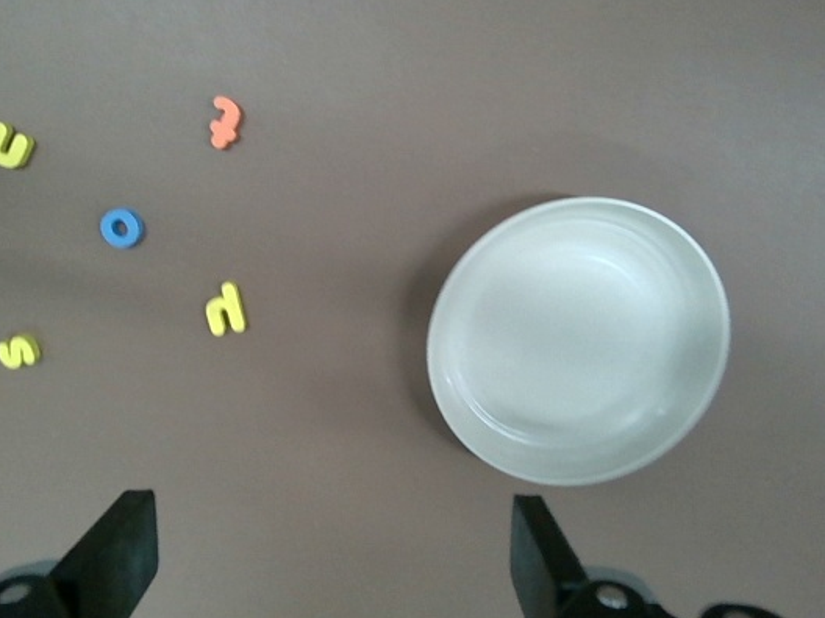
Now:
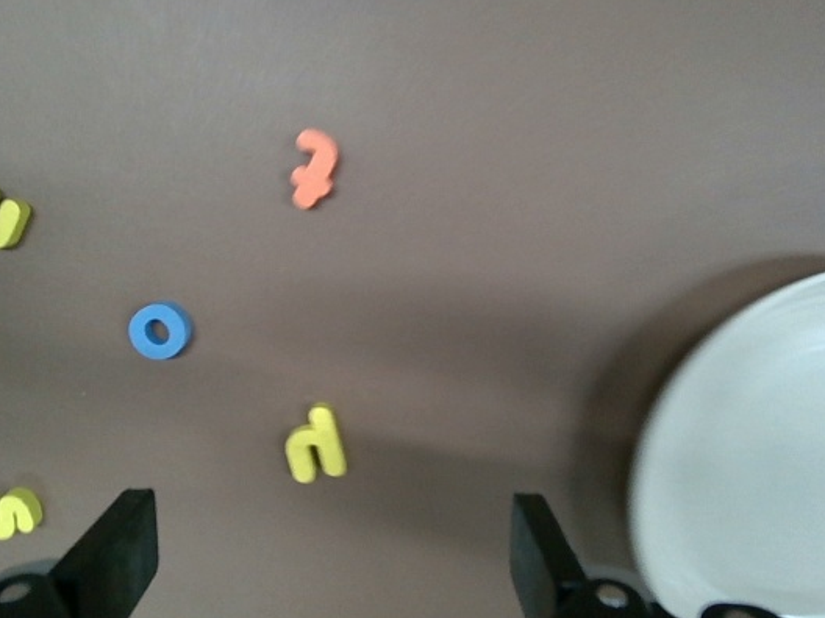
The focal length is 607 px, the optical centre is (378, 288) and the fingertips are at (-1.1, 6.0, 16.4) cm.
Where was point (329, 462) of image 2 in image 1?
[234, 321]
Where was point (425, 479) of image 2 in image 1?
[299, 335]
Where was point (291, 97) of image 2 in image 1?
[210, 73]
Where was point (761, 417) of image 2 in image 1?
[514, 293]
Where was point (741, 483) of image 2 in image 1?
[500, 335]
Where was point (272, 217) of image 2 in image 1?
[197, 154]
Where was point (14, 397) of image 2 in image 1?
[22, 271]
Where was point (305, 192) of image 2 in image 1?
[219, 138]
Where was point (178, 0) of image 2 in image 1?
[136, 3]
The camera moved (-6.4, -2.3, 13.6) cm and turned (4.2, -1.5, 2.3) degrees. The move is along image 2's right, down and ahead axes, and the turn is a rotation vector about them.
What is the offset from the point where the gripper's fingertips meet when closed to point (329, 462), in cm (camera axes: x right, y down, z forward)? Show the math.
Same point in image 1: (234, 321)
Lens distortion: small
Corrected for the turn = (234, 321) rotated by (-4.2, 1.5, -2.3) degrees = (252, 371)
Parallax in y = 371 - 462 = -91 px
Pixels from centre = 371 - 288 = 83 px
Depth = (focal length * move down - pixels from centre * move ahead) / parallax = (607 * (-2.3) - 83 * 13.6) / (-91) = (-1396.1 - 1128.8) / (-91) = -2524.9 / (-91) = 27.7 cm
Right of the camera = (x - centre x) * depth / focal length = (329 - 378) * 27.7 / 607 = -2.2 cm
Down from the camera = (y - centre y) * depth / focal length = (462 - 288) * 27.7 / 607 = 7.9 cm
Offset = (right, down, depth) - fingertips = (-2.2, 7.9, 27.7) - (-1.1, 6.0, 16.4) = (-1.1, 1.9, 11.3) cm
If I closed now, would that point be between the fingertips? no
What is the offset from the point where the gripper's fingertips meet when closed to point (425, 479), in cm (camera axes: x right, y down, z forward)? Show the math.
Same point in image 1: (299, 335)
Lens distortion: small
Corrected for the turn = (299, 335) rotated by (-4.2, 1.5, -2.3) degrees = (317, 383)
Parallax in x = 317 - 425 = -108 px
Pixels from centre = 317 - 378 = -61 px
Depth = (focal length * move right - pixels from centre * move ahead) / parallax = (607 * (-6.4) - (-61) * 13.6) / (-108) = (-3884.8 - (-829.6)) / (-108) = -3055.2 / (-108) = 28.3 cm
Right of the camera = (x - centre x) * depth / focal length = (425 - 378) * 28.3 / 607 = 2.2 cm
Down from the camera = (y - centre y) * depth / focal length = (479 - 288) * 28.3 / 607 = 8.9 cm
Offset = (right, down, depth) - fingertips = (2.2, 8.9, 28.3) - (-1.1, 6.0, 16.4) = (3.3, 2.9, 11.9) cm
If I closed now, would that point be between the fingertips? no
